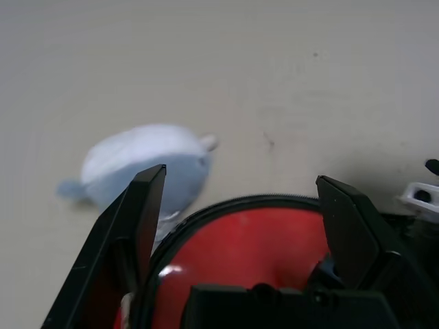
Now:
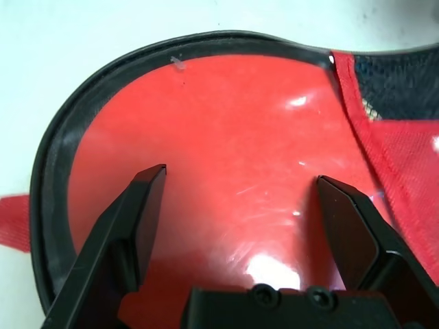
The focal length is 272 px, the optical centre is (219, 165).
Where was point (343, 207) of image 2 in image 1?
on the gripper
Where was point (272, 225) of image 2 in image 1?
out of view
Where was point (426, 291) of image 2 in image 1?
on the gripper
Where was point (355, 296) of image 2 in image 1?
on the gripper
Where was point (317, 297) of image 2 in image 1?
on the gripper
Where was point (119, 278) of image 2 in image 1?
on the gripper
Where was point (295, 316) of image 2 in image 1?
on the gripper
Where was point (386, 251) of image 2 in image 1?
on the gripper
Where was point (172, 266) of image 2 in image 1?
out of view
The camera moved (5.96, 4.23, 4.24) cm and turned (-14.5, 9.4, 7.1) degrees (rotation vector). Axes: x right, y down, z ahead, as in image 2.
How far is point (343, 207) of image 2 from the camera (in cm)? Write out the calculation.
Match in image 1: it moves with the camera, so can't triangulate
Depth by eye ~ 9.9 cm
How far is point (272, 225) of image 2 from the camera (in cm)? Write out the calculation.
Match in image 1: out of view, so can't triangulate
Depth by eye ~ 12.3 cm
